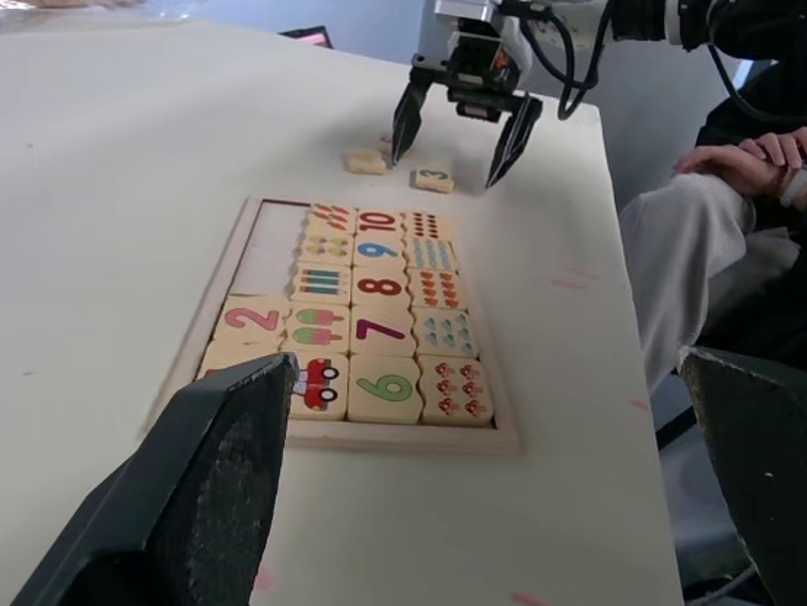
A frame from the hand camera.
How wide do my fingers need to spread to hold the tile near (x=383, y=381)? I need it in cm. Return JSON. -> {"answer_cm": 2.6}
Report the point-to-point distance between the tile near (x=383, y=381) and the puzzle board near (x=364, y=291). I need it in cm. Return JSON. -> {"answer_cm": 6.4}
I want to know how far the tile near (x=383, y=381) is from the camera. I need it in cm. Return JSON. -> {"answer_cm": 22.4}
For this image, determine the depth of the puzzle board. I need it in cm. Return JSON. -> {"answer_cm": 27.5}
